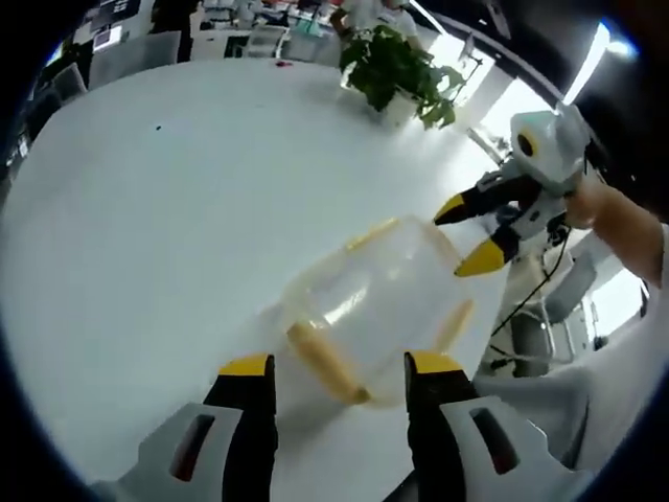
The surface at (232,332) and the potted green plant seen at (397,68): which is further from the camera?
the potted green plant seen at (397,68)
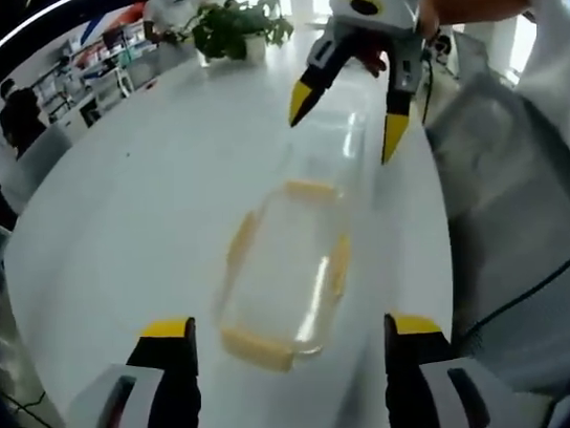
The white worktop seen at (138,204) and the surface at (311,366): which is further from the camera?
the white worktop seen at (138,204)
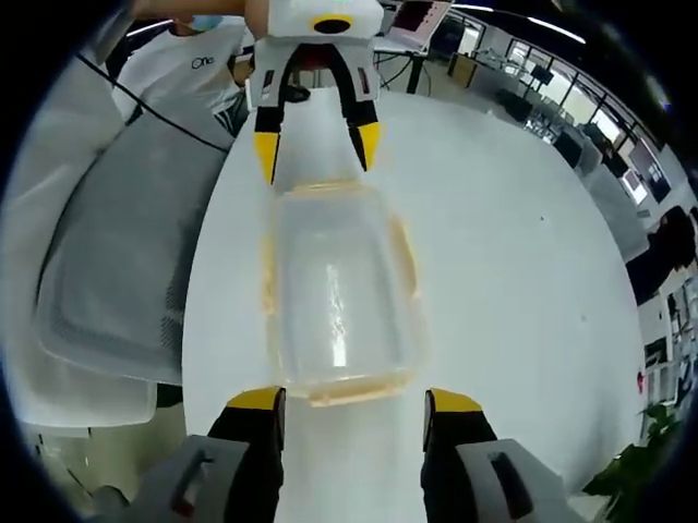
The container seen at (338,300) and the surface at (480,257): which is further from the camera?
the surface at (480,257)
